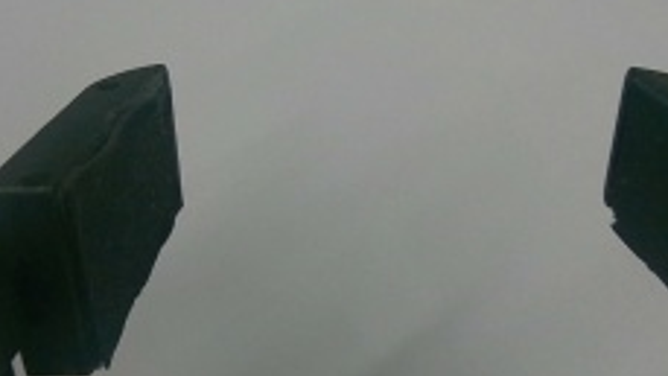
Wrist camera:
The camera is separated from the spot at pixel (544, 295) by 17.0 cm.
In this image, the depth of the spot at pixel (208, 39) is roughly 21.4 cm.
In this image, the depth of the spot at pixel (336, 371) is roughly 15.8 cm.
